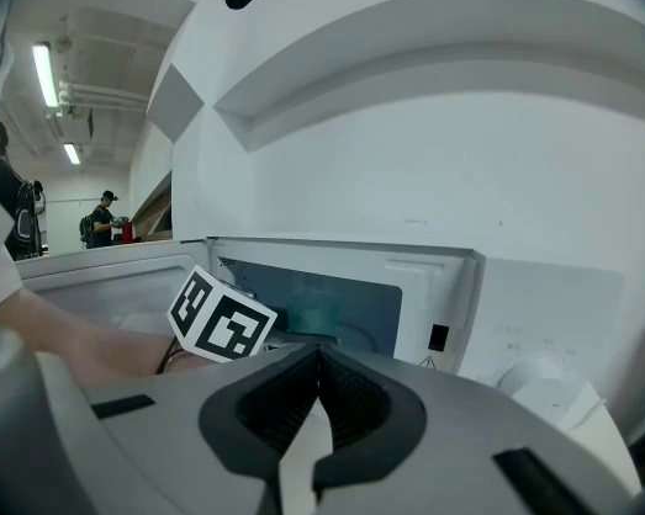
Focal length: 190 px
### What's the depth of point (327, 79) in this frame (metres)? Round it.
About 0.40 m.

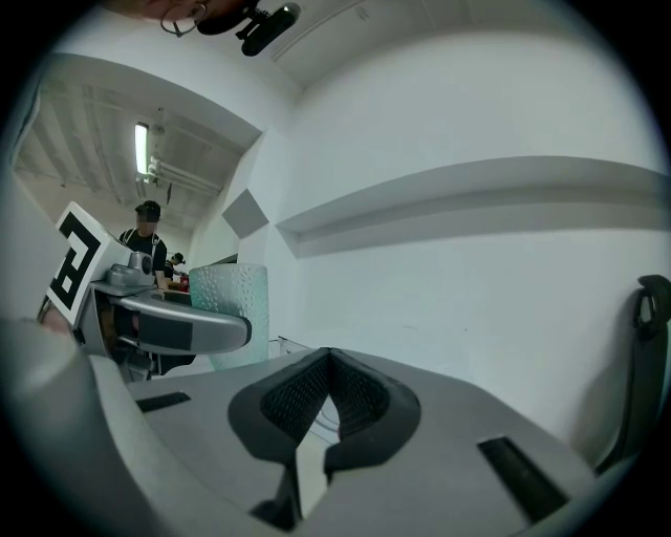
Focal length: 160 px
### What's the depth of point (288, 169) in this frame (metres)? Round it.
About 0.77 m.

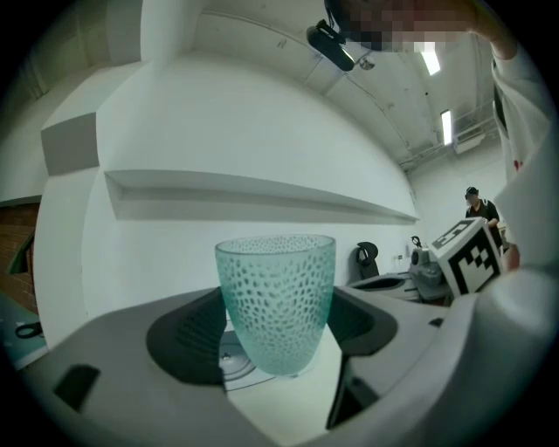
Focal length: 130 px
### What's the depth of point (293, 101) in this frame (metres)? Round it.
About 0.84 m.

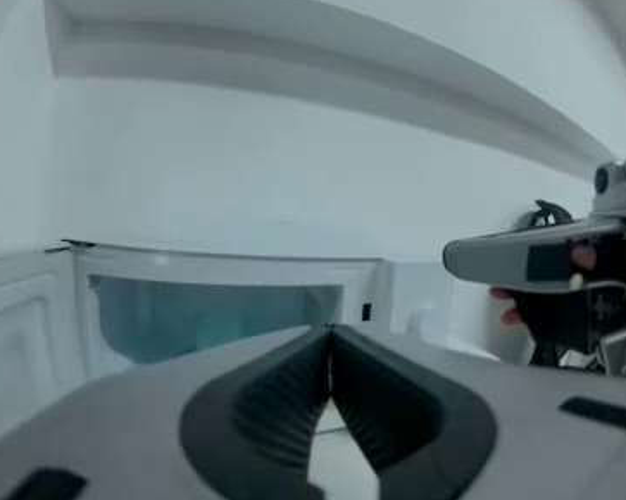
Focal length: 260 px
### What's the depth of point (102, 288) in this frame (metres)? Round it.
About 0.26 m.

